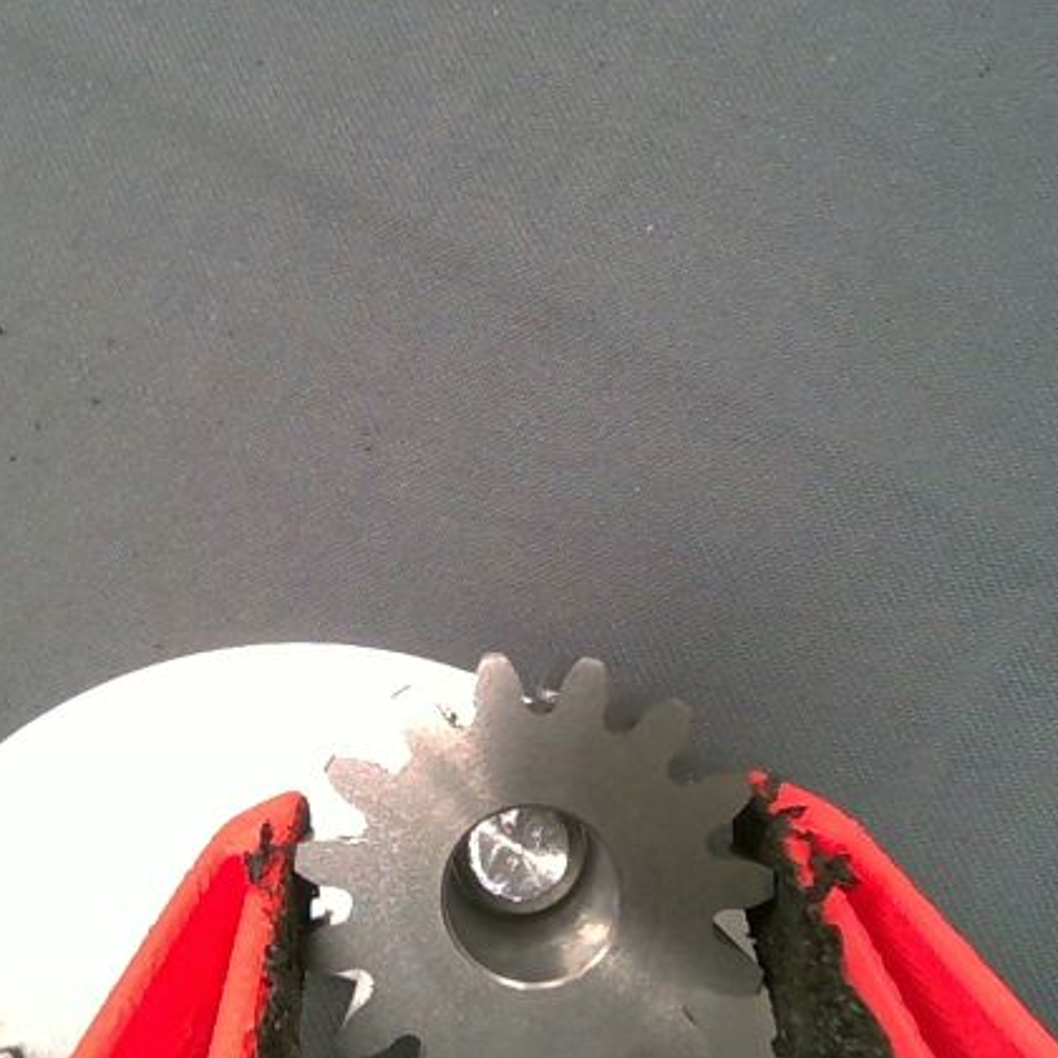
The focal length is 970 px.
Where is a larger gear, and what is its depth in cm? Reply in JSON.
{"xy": [585, 1008], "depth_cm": 7.9}
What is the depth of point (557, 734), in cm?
8.2
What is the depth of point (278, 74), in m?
0.16
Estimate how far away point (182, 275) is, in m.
0.15
